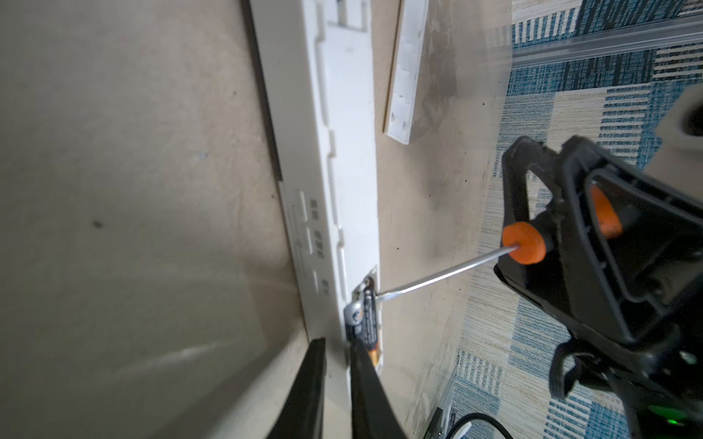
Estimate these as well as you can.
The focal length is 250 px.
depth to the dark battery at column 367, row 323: 9.6 cm
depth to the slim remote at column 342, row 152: 7.1 cm
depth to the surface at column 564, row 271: 11.3 cm
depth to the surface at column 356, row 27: 6.6 cm
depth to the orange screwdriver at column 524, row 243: 13.0 cm
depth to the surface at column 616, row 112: 51.8 cm
